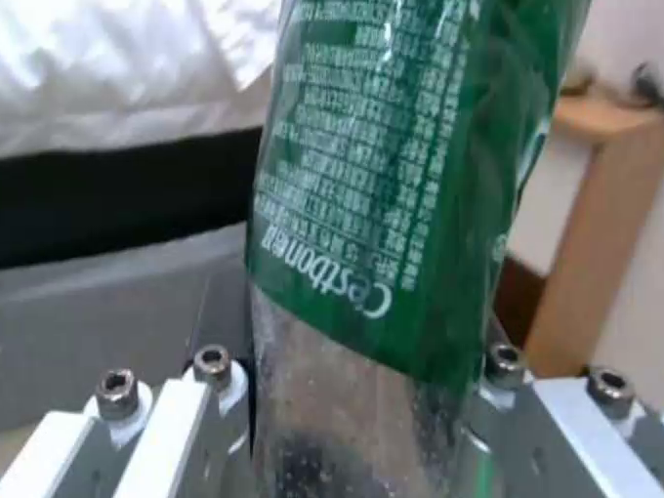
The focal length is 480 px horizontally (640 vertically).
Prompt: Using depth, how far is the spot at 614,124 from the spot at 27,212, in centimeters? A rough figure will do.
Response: About 79 centimeters

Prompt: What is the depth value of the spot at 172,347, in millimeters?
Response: About 775 millimeters

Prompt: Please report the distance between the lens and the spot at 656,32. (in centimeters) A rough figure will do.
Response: About 88 centimeters

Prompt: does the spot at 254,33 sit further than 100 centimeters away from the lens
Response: No

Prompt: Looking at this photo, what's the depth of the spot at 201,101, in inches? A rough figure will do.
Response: About 27 inches

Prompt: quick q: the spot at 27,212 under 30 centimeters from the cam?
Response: No

